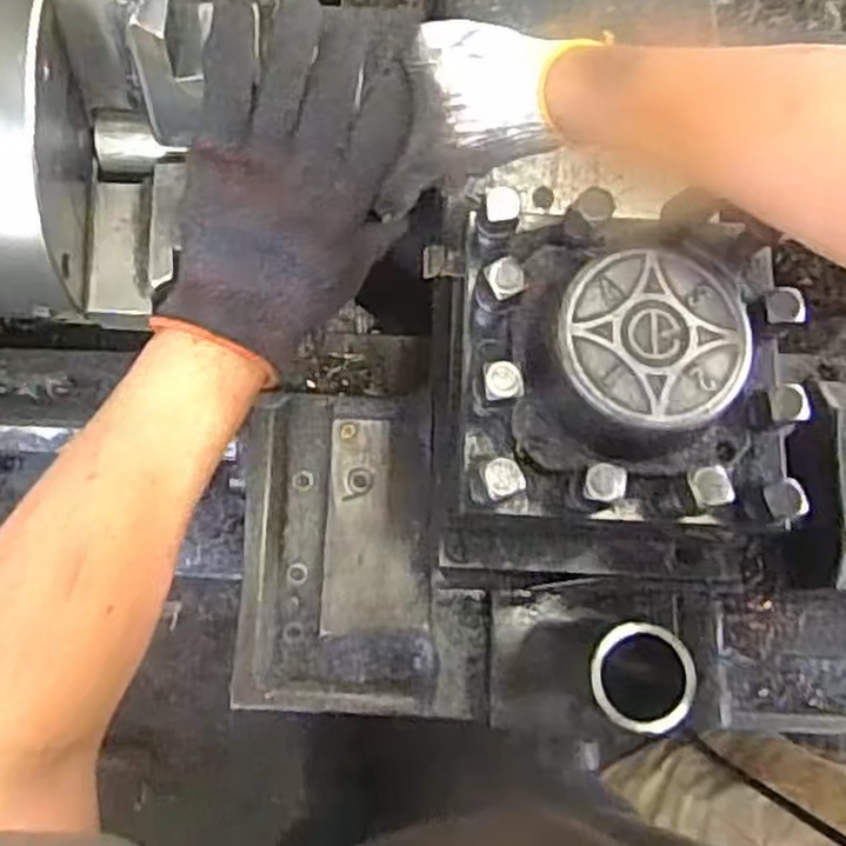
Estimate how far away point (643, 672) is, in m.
0.382
